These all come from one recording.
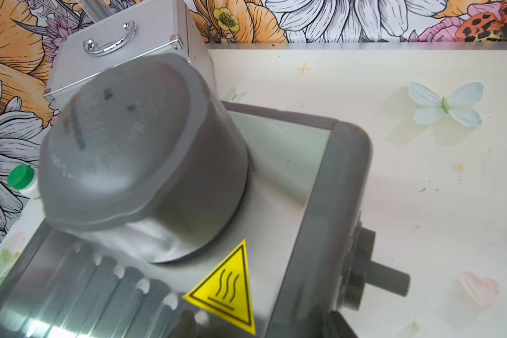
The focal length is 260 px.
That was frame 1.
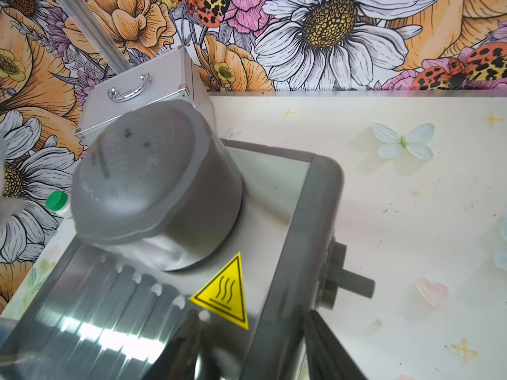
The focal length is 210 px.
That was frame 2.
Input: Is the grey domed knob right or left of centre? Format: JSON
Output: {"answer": "left"}
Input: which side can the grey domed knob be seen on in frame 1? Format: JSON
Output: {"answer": "left"}
